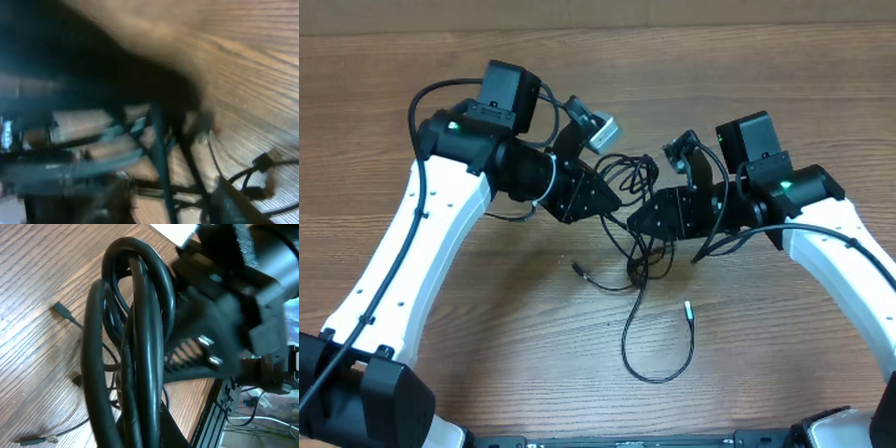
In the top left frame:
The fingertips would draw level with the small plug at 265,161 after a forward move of 11.1 cm.
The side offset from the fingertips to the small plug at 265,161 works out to 9.9 cm to the right.
